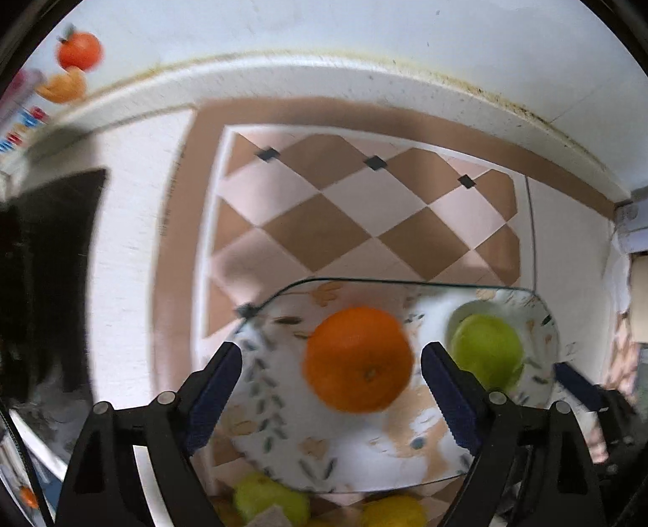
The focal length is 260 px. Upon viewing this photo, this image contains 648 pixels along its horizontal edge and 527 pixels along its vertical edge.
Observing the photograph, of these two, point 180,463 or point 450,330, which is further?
point 450,330

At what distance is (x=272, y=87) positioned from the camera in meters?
0.176

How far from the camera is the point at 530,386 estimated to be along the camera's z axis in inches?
6.14

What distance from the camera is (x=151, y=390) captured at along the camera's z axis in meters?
0.158

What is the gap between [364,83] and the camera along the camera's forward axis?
167 millimetres

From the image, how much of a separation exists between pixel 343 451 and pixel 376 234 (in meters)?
0.161

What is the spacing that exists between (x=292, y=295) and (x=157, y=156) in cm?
17.6

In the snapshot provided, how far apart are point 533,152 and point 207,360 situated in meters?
0.376

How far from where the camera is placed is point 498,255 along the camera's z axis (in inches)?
7.16

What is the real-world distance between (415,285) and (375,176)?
0.289 feet

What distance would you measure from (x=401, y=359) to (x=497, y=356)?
63 mm

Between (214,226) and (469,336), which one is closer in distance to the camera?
(469,336)

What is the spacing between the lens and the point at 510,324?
165 mm

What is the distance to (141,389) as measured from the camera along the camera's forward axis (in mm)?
157

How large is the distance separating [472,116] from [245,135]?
200 millimetres

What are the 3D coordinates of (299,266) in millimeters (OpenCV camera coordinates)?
(-16, 2, 174)

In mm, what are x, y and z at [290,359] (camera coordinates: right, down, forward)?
(-22, 62, 159)

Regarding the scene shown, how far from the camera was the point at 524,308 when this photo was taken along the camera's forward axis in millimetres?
157

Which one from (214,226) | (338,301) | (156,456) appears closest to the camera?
(156,456)

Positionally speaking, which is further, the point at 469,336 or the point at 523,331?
the point at 523,331

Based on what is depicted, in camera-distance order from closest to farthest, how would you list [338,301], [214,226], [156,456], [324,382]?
[156,456]
[324,382]
[338,301]
[214,226]

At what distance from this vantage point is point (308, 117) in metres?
0.187

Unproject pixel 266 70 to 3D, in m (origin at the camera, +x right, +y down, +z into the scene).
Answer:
(-0.046, -0.152, 0.157)
